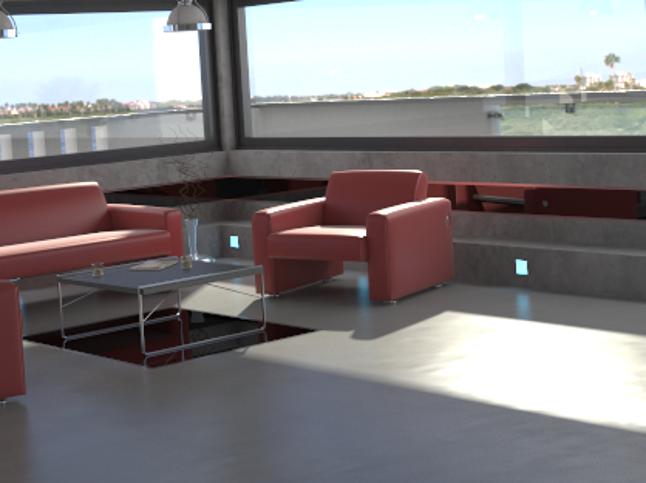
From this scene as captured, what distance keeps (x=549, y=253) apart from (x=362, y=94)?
2720 mm

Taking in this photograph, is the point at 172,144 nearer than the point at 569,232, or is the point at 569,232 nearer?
the point at 569,232

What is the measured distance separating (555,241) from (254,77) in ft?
12.7

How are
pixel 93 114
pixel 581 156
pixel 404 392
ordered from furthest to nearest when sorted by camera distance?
1. pixel 93 114
2. pixel 581 156
3. pixel 404 392

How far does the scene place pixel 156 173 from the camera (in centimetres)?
1271

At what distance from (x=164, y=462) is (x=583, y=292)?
4.67m

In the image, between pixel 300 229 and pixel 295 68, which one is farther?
pixel 295 68

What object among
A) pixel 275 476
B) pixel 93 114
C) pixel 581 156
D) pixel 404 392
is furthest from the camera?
pixel 93 114

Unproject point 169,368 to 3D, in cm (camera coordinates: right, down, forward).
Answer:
(-91, 75, 812)

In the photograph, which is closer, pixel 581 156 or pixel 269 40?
pixel 581 156

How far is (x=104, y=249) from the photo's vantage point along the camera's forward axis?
1030cm

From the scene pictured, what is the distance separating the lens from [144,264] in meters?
9.43

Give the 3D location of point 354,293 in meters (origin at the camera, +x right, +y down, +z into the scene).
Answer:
(0.23, 0.39, 10.44)

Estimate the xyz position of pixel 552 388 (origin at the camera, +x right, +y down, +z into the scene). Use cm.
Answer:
(117, 75, 725)

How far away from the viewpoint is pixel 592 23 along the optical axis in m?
10.3

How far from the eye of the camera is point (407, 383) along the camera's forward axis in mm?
7479

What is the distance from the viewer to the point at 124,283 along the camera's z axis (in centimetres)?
872

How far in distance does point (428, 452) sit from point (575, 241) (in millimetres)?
4640

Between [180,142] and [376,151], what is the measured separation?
85.4 inches

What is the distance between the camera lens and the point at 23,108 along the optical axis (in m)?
11.8

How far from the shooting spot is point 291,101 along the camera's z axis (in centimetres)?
1280

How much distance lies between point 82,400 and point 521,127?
488 centimetres

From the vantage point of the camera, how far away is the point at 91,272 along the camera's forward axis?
9.27 metres
